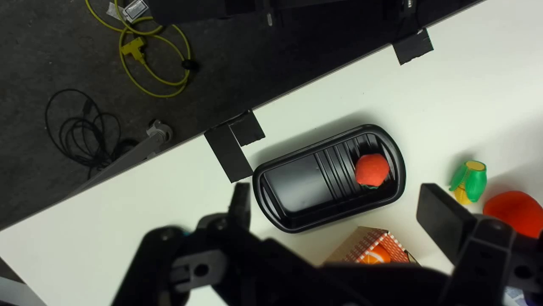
Query: Estimate the camera's range to the surface at (382, 71). Use mm.
Result: Looking through the camera, the surface at (382, 71) is about 479 millimetres away.
Query: How far into the scene is the surface at (64, 108), counting from the camera, in mm?
Result: The distance from the camera to the surface at (64, 108) is 1539 millimetres.
Query: So how far is the surface at (120, 113) from the surface at (64, 108), in mm?
Result: The distance separating the surface at (120, 113) and the surface at (64, 108) is roughly 297 millimetres.
Query: I want the one farther from the camera, the toy at (371, 171) or the surface at (94, 245).
Result: Of the pair the toy at (371, 171) and the surface at (94, 245), the one farther out is the surface at (94, 245).
Query: As seen in the photo, which lies farther from the camera: the surface at (120, 113) or the surface at (331, 230)?
Result: Of the surface at (120, 113) and the surface at (331, 230), the one with the larger depth is the surface at (120, 113).
